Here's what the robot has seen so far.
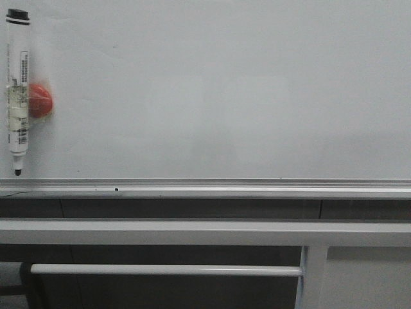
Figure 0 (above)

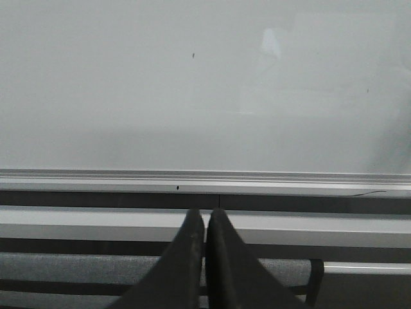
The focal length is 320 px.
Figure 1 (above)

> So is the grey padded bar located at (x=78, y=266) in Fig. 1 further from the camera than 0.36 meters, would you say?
nope
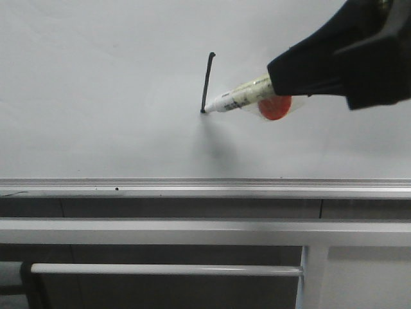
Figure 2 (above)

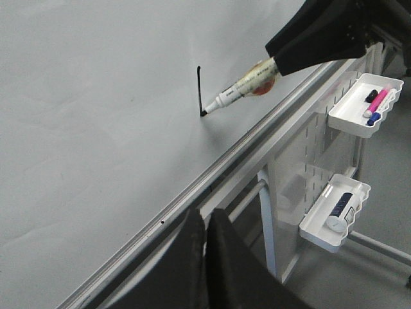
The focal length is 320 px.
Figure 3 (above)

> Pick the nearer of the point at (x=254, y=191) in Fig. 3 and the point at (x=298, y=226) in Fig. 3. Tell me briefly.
The point at (x=254, y=191) in Fig. 3, I think.
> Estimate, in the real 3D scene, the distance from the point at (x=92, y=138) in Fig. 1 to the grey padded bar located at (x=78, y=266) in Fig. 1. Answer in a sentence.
My estimate is 0.118 meters.
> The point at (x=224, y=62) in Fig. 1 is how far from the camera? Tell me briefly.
About 0.175 meters.
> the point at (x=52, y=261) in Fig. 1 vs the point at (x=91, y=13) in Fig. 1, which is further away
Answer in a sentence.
The more distant is the point at (x=52, y=261) in Fig. 1.
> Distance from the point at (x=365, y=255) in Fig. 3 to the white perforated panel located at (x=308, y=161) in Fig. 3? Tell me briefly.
0.656 meters or so.
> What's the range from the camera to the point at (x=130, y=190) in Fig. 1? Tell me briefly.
Estimated at 0.228 meters.
